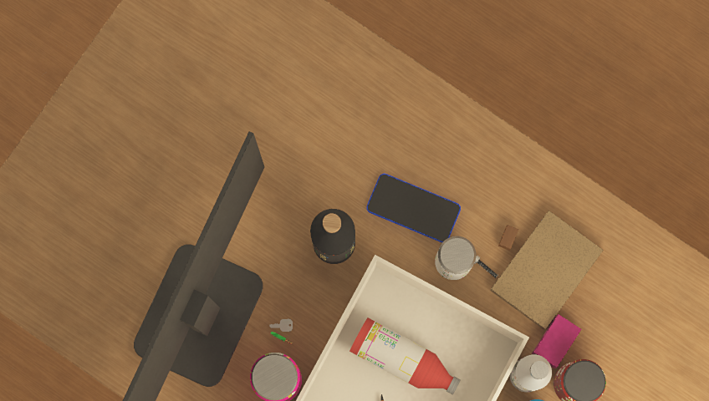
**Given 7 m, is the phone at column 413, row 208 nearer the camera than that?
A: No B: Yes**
B

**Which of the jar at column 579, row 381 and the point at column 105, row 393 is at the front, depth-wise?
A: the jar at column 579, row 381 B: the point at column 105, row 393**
A

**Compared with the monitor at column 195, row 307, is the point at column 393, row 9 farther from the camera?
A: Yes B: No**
A

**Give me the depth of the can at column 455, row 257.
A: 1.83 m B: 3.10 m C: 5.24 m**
B

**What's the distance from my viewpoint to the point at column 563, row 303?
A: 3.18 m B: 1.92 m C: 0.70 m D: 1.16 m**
A

